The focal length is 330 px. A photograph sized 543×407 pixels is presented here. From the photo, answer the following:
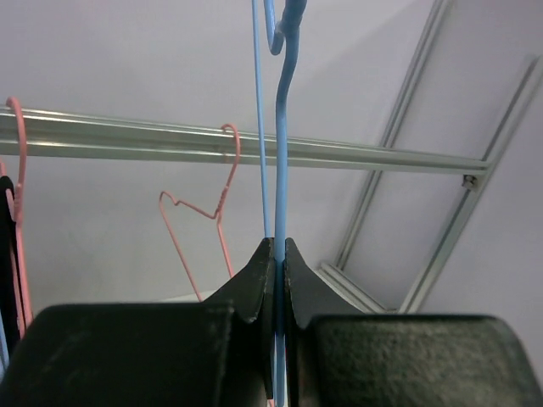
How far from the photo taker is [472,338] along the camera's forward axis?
3.1cm

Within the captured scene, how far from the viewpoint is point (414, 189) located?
93.3 cm

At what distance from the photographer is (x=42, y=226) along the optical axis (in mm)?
580

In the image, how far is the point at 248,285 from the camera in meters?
0.091

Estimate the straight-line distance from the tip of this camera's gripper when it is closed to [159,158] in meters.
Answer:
0.196

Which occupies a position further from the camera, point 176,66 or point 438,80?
point 438,80

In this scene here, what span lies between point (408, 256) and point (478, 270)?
19.8cm

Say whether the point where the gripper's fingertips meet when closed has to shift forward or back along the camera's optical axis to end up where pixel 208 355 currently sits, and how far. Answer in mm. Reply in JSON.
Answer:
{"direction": "back", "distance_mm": 117}

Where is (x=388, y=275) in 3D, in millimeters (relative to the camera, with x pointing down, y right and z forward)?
(219, 342, 1006)

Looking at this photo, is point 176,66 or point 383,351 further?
point 176,66

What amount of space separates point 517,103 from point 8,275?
906 millimetres

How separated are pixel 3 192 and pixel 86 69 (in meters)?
0.261

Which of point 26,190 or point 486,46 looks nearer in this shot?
point 26,190

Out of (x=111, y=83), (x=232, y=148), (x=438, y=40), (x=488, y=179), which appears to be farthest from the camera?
(x=438, y=40)

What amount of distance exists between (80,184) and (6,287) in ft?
0.935

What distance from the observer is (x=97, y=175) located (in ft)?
1.933

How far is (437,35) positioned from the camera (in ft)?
2.781

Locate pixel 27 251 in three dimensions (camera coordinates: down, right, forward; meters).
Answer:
(0.084, -0.443, 0.584)

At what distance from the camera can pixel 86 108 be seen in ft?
1.716

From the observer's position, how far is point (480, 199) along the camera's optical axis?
0.767 meters

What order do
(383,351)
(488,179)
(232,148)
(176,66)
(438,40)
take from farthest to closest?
1. (438,40)
2. (488,179)
3. (176,66)
4. (232,148)
5. (383,351)

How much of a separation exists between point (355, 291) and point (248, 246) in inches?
14.56

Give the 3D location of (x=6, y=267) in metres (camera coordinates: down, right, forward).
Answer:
(0.065, -0.275, 0.334)

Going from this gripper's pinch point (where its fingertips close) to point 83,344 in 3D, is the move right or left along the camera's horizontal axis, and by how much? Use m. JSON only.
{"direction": "left", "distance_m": 0.020}

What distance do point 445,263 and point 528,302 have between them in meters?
0.174

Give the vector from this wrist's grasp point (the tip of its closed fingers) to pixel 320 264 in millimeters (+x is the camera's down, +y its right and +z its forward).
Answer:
(184, 147, 958)

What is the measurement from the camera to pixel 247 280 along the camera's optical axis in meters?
0.095
